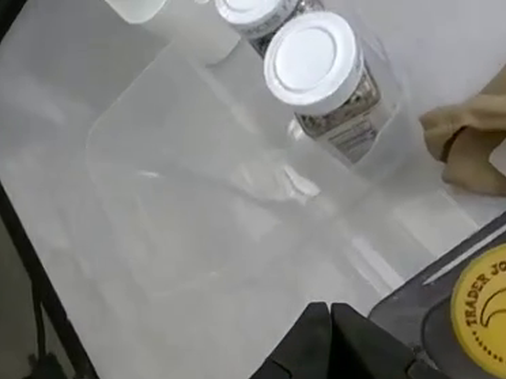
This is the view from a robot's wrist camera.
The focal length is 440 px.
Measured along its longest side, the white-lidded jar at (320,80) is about 7.3 centimeters.
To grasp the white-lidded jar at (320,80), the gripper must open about 3.7 centimeters.
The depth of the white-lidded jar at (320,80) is 19.2 centimeters.
